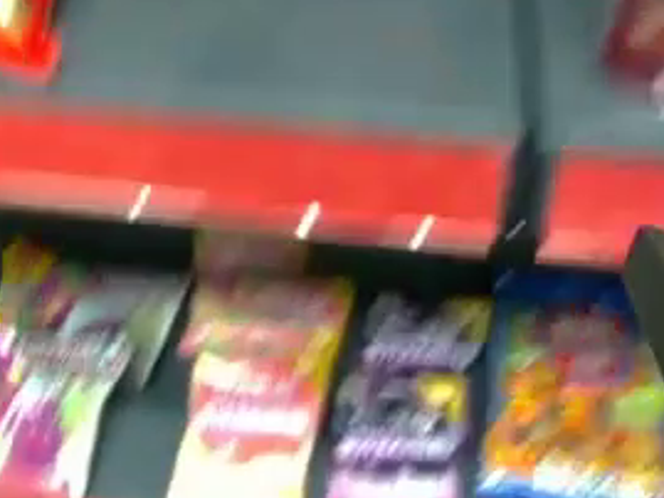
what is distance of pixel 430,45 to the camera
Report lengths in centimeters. 39.1 cm.
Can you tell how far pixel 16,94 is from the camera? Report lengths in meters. 0.362 m.
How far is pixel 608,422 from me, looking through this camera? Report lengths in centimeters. 69.0 cm.
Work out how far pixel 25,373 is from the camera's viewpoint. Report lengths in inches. 28.3 in.
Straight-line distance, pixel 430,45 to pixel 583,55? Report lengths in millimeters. 69 mm.
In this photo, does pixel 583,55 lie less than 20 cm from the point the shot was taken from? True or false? False.
